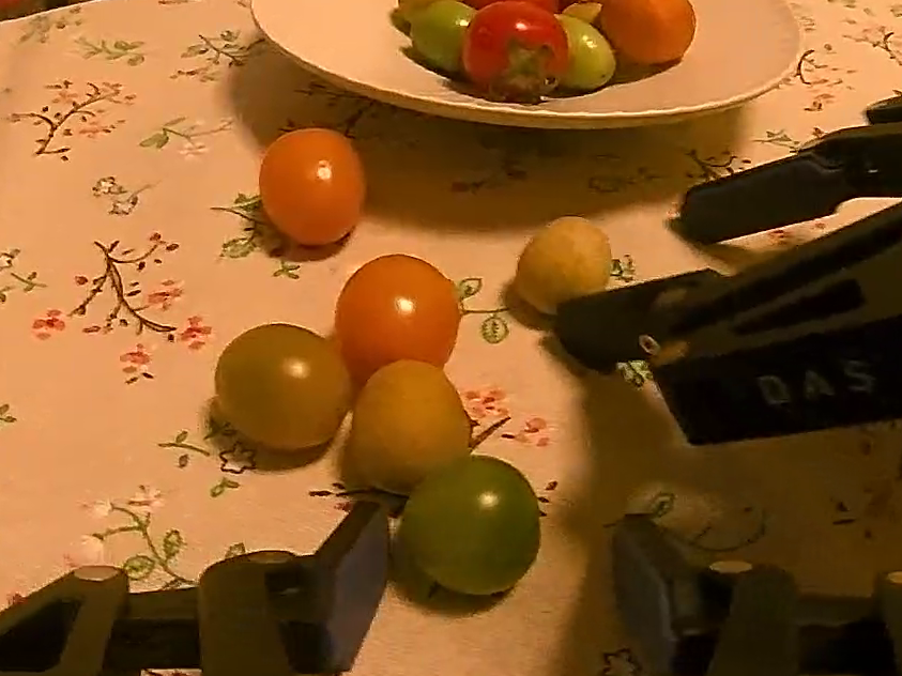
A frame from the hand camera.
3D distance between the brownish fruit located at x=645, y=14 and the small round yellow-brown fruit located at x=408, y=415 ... 0.189 metres
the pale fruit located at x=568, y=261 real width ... 0.028 metres
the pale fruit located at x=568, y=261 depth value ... 0.203 metres
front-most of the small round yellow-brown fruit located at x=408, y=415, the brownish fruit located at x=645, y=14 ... the small round yellow-brown fruit
